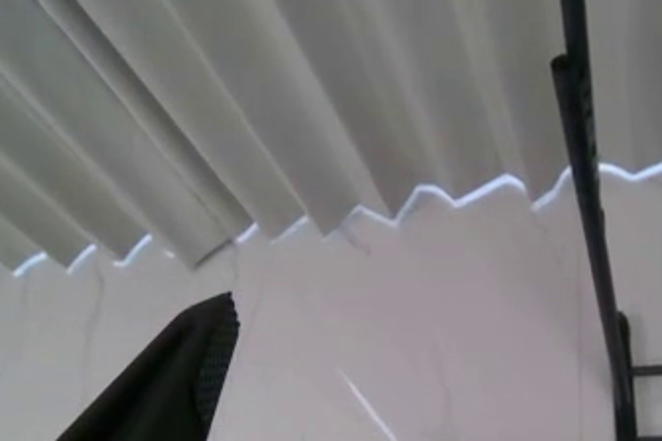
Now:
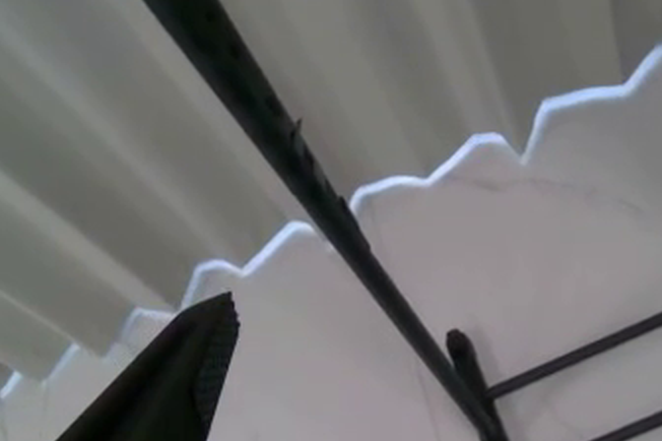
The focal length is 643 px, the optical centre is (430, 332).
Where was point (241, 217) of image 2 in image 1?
[469, 160]
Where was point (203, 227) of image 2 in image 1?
[438, 158]
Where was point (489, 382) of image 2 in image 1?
[635, 363]
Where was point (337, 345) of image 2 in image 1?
[518, 290]
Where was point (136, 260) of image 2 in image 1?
[378, 170]
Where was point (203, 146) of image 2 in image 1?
[464, 97]
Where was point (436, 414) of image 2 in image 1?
[583, 372]
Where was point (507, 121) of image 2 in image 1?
out of view
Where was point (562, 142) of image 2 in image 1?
out of view
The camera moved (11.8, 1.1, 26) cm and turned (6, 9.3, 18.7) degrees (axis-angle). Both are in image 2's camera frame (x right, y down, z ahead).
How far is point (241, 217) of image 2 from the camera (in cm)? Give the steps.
Same point in image 1: (469, 160)
Lens distortion: small
Corrected for the turn = (469, 160) rotated by (-6, -9.3, -18.7) degrees = (321, 242)
Shift in x = 321 - 241 = 80 px
Pixels from centre = 321 - 430 = -109 px
Depth = (focal length · move right - pixels from centre · move ahead) / shift = (643 · 11.8 - (-109) · 26) / 80 = (7587.4 - (-2834)) / 80 = 10421.4 / 80 = 130.3 cm
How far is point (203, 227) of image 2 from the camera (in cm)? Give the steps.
Same point in image 1: (438, 158)
Lens distortion: small
Corrected for the turn = (438, 158) rotated by (-6, -9.3, -18.7) degrees = (290, 249)
Shift in x = 290 - 203 = 87 px
Pixels from centre = 290 - 430 = -140 px
Depth = (focal length · move right - pixels from centre · move ahead) / shift = (643 · 11.8 - (-140) · 26) / 87 = (7587.4 - (-3640)) / 87 = 11227.4 / 87 = 129.1 cm
